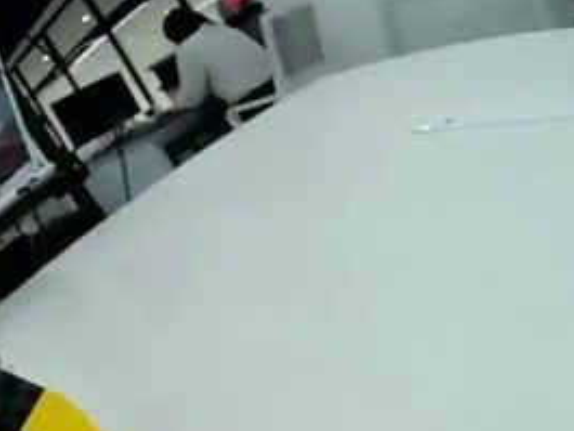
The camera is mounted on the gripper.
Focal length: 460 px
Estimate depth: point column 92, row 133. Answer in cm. 233.8 cm
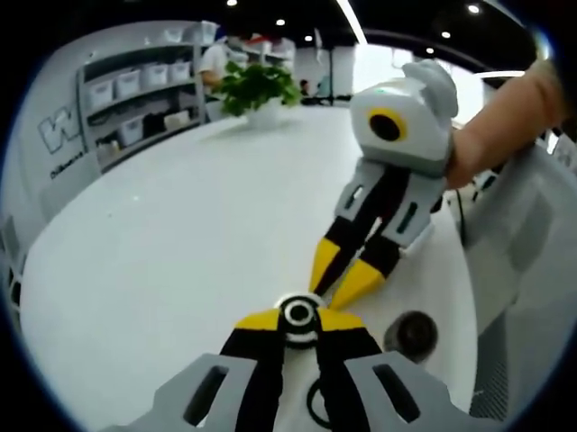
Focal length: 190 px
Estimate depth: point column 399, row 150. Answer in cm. 11.4 cm
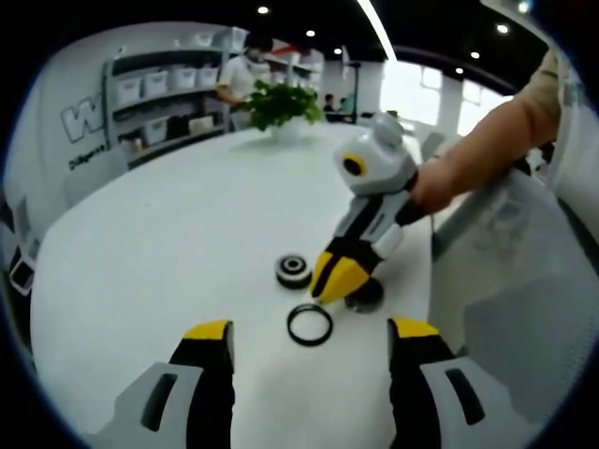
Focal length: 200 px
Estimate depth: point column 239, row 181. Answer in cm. 46.6 cm
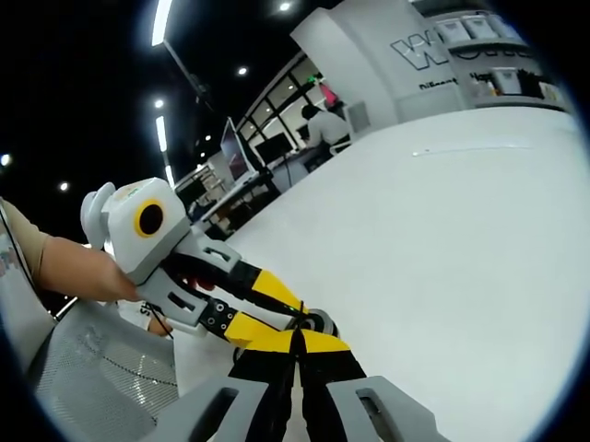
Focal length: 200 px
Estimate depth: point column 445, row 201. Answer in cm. 18.3 cm
